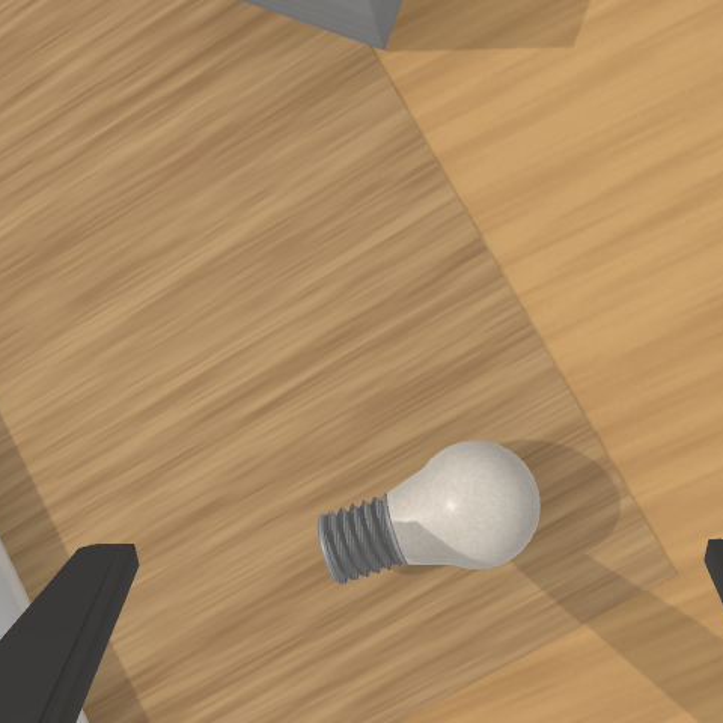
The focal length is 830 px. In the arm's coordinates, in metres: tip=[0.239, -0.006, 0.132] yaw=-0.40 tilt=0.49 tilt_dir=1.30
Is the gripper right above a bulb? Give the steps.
Bulb: pixel (439, 515)
Where the gripper would land: (431, 503)
Gap right in the picture ≈ 0.001 m
Gap up in the picture ≈ -0.002 m
Picture right, in the arm's axes = (cos(yaw), sin(yaw)) = (cos(-0.40), sin(-0.40)) = (0.921, -0.389)
Picture up, in the arm's axes = (-sin(yaw), cos(yaw)) = (0.389, 0.921)
Move = gap right × picture right + gap up × picture up = 0.001 × (0.921, -0.389) + (-0.002) × (0.389, 0.921) = (0.000, -0.002) m
New position = tip + move = (0.239, -0.006) + (0.000, -0.002) = (0.239, -0.008) m
Distance to move = √(0.000² + (-0.002)²) = 0.002 m
Lined up (within 0.02 m)? 0.002 < 0.02, so yes
